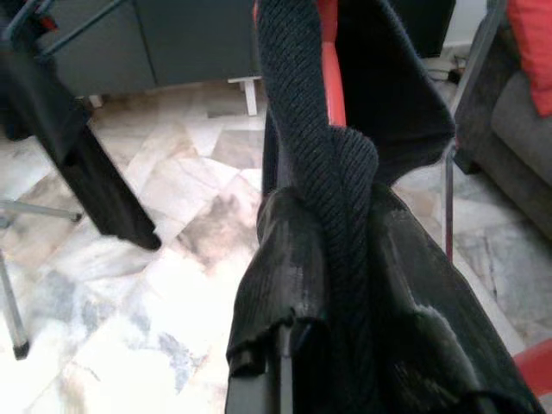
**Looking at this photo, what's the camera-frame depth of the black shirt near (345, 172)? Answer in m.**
0.072 meters.

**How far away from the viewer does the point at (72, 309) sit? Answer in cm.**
91.6 centimeters.

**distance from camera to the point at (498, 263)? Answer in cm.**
97.6 centimeters.

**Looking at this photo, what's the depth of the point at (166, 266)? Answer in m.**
0.998 meters.

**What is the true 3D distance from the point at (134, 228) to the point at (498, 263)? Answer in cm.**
98.4 centimeters.

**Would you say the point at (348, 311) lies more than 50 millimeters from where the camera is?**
Yes.

